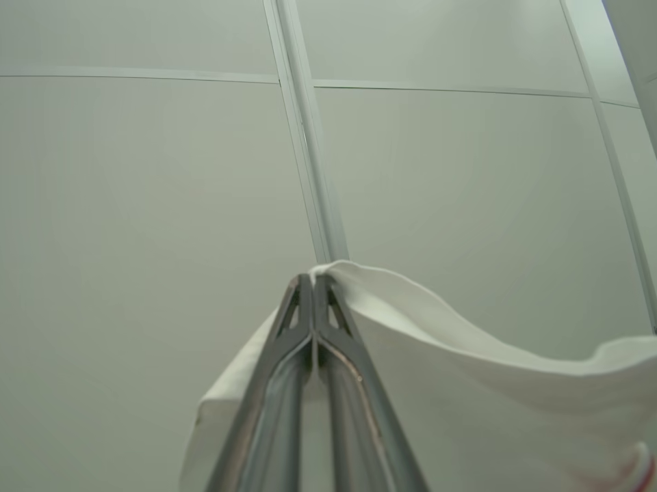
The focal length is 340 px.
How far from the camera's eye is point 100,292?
397 millimetres

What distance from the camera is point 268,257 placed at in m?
0.506

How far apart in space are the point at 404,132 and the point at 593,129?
0.627 meters

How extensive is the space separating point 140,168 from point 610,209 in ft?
3.537

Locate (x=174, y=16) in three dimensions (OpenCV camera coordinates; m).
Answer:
(-0.234, -0.351, 0.508)

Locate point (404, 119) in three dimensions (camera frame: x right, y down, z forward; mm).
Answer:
(150, -248, 670)

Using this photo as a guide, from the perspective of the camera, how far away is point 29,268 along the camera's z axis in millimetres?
370

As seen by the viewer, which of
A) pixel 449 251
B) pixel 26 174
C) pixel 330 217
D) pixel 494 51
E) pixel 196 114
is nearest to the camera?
pixel 26 174

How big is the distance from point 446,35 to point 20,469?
1.040m

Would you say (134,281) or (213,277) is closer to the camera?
(134,281)

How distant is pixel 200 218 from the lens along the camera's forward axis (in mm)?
469

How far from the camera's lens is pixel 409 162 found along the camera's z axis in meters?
0.658

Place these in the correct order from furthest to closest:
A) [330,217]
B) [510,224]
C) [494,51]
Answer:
1. [494,51]
2. [510,224]
3. [330,217]

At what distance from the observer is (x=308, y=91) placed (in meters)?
0.594

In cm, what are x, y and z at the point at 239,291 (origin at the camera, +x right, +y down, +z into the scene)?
(-12.6, 6.6, 47.3)

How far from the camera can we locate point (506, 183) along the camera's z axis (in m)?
0.746

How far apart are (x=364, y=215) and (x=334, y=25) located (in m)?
0.373

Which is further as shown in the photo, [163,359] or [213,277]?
[213,277]

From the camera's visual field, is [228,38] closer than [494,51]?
Yes

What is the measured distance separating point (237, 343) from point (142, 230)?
0.646 feet

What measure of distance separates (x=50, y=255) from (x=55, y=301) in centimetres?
5.4

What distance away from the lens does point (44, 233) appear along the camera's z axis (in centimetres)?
38.3

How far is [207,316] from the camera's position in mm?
445
